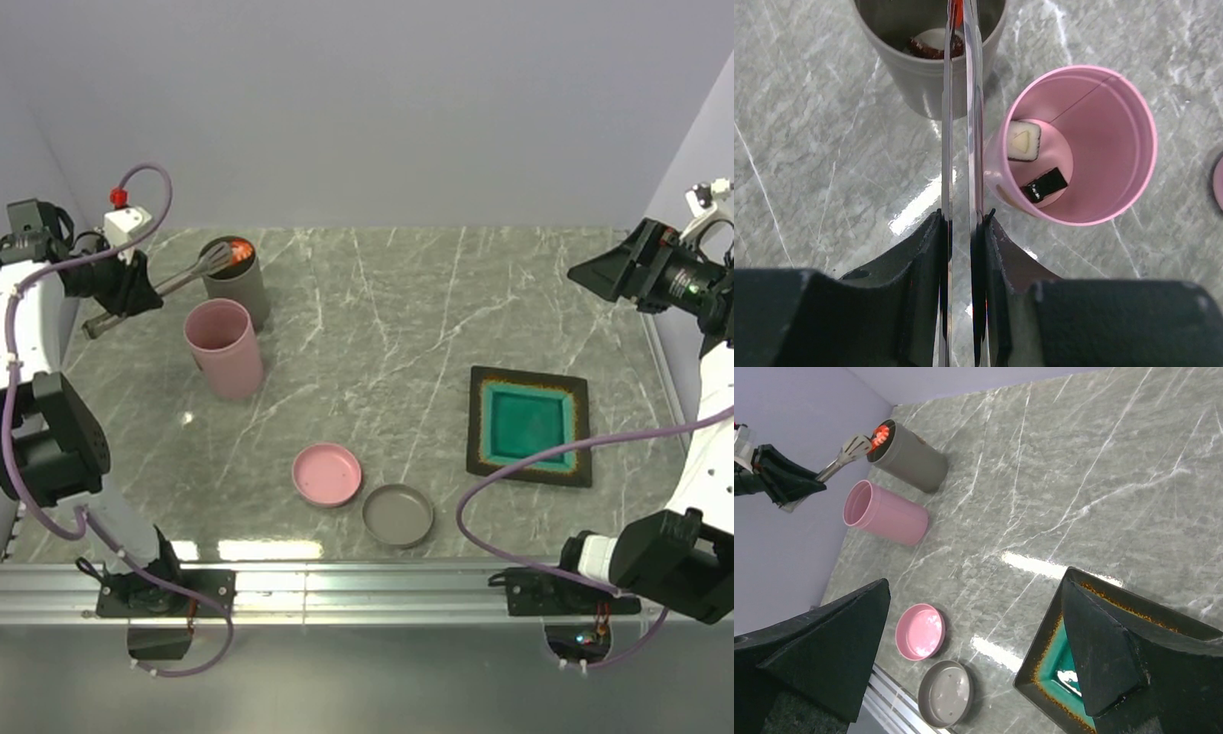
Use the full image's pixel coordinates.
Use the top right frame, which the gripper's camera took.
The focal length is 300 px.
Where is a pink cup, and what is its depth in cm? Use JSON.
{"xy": [1116, 176], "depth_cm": 23.7}
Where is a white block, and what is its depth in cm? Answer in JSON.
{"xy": [1024, 141], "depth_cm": 31.9}
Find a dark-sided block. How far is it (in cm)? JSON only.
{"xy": [1043, 184], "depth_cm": 30.4}
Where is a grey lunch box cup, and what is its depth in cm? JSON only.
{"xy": [902, 64], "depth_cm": 20.3}
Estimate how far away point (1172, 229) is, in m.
0.358
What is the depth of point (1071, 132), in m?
0.315
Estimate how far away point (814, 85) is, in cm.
33.5
